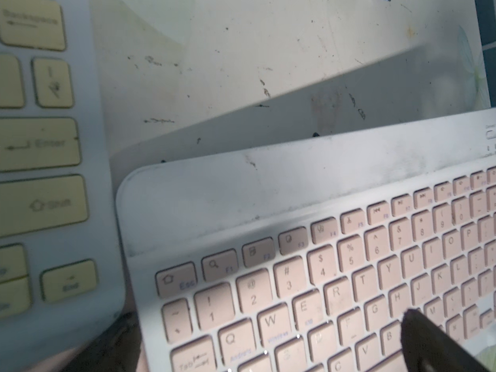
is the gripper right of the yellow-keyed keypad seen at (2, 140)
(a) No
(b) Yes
(b) Yes
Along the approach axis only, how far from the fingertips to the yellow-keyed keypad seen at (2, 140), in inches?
0.2 inches
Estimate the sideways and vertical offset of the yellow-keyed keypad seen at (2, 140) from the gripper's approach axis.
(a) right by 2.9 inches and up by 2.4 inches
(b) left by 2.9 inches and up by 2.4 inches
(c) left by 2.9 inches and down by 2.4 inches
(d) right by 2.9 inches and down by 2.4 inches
(b) left by 2.9 inches and up by 2.4 inches
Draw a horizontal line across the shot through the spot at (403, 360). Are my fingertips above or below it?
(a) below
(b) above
(b) above
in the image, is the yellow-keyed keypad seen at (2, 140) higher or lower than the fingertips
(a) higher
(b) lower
(a) higher
